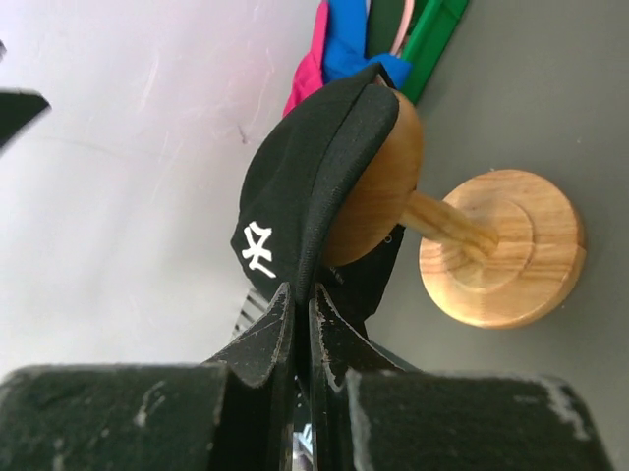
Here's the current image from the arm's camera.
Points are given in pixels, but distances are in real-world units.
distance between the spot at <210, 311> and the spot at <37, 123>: 39.5 centimetres
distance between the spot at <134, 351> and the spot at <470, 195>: 57.8 centimetres
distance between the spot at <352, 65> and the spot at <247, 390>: 50.7 centimetres
